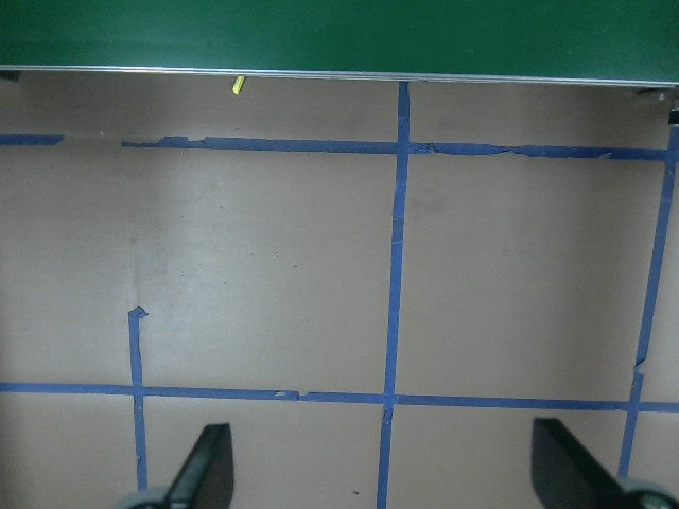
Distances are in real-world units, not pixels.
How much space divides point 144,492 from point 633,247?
541 mm

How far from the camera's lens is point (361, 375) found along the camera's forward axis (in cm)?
48.0

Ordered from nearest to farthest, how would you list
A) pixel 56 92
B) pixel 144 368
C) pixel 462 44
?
pixel 462 44, pixel 56 92, pixel 144 368

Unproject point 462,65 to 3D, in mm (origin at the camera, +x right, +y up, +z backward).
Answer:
(86, 138, -358)

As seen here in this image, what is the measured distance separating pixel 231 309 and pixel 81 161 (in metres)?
0.191

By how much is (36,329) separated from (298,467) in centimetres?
29.2

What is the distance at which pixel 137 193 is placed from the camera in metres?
0.449

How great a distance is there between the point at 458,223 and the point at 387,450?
0.239 metres

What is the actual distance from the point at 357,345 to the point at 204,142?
236 millimetres

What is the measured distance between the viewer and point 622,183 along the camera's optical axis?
44.3cm

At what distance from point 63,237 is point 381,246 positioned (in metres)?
0.297

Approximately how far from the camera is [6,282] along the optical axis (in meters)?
0.467

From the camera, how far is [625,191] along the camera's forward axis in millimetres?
444

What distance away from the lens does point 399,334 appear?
0.472 meters

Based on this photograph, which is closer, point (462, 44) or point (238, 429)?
point (462, 44)

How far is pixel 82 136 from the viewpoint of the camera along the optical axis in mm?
440

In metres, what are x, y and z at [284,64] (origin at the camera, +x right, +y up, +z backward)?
(-0.043, 0.139, -0.359)

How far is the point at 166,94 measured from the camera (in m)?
0.433

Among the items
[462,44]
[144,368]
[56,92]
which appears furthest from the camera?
[144,368]

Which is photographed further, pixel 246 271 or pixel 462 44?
pixel 246 271

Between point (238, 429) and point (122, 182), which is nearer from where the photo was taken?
point (122, 182)

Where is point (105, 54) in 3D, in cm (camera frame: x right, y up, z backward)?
(-17.5, 14.7, -36.0)

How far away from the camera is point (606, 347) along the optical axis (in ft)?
1.549
